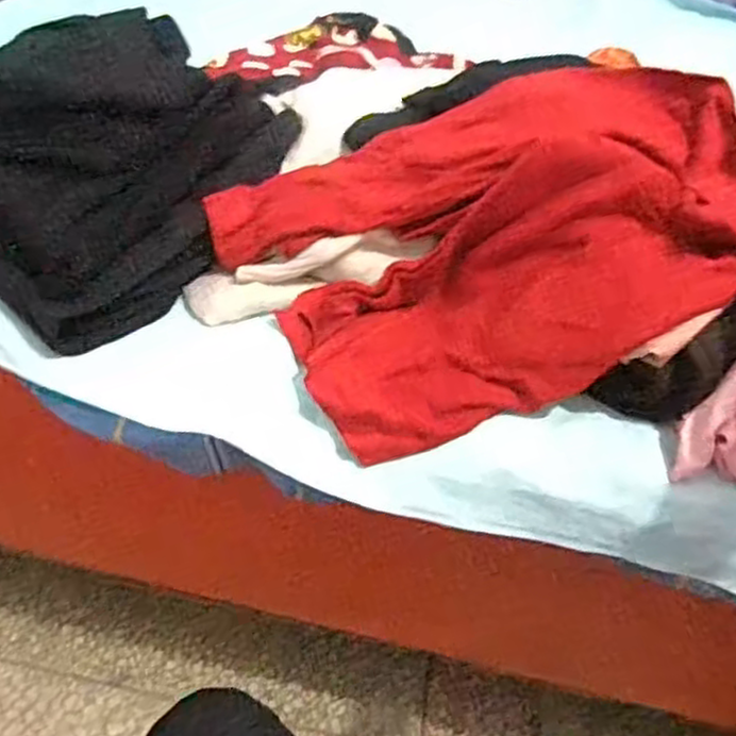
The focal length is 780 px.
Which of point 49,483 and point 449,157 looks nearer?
point 449,157

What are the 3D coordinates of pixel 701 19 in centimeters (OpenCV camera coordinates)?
(63.1, -66.0, 151.9)

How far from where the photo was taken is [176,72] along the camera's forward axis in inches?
29.13

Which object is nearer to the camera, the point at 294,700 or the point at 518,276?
the point at 518,276

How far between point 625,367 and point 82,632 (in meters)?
0.81

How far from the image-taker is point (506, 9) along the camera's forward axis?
153.4cm

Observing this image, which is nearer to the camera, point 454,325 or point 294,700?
point 454,325

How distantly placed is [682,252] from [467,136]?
187 mm

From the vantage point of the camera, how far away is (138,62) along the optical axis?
72.8 centimetres

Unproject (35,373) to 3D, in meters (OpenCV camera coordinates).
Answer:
(-0.257, 0.004, 0.596)

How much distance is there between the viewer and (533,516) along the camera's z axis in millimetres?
601

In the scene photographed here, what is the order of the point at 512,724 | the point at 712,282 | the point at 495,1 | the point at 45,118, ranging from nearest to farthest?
the point at 712,282 < the point at 45,118 < the point at 512,724 < the point at 495,1

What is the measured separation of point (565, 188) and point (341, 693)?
0.70 meters

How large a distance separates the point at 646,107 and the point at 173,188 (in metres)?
0.40

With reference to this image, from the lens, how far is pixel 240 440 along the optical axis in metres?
0.60

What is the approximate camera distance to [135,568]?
1055 millimetres

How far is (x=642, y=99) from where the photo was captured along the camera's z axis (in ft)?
2.09

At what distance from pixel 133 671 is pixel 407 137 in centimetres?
75.1

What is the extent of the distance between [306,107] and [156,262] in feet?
0.79

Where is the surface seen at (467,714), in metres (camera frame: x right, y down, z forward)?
(0.121, 0.425, 0.967)

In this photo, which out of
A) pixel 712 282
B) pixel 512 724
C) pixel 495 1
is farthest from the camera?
pixel 495 1

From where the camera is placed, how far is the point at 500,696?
967 millimetres

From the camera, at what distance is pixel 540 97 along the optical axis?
0.62 m
